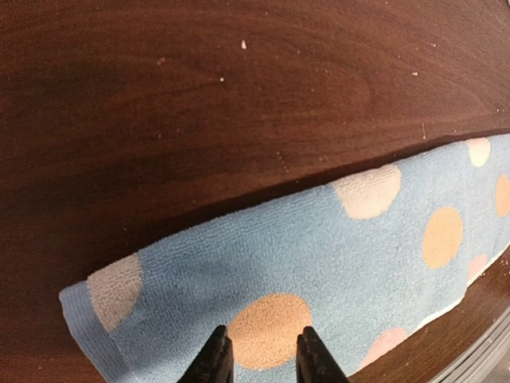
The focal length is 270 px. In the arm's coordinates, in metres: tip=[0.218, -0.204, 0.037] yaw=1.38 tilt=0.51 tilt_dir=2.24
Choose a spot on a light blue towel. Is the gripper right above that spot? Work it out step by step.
Light blue towel: pixel (365, 255)
Spot straight below the gripper: (245, 311)
Error right in the image: about 0.067 m
Error up in the image: about 0.020 m
Image right, in the arm's axes = (cos(yaw), sin(yaw)) = (cos(1.38), sin(1.38)) = (0.190, 0.982)
Image up, in the arm's axes = (-sin(yaw), cos(yaw)) = (-0.982, 0.190)
Move = error right * image right + error up * image up = 0.067 * (0.190, 0.982) + 0.020 * (-0.982, 0.190) = (-0.007, 0.070) m
Goal = tip + move = (0.218, -0.204) + (-0.007, 0.070) = (0.211, -0.134) m
Distance to move = sqrt((-0.007)^2 + 0.070^2) = 0.070 m
Lined up (within 0.02 m)? 0.070 >= 0.02, so no
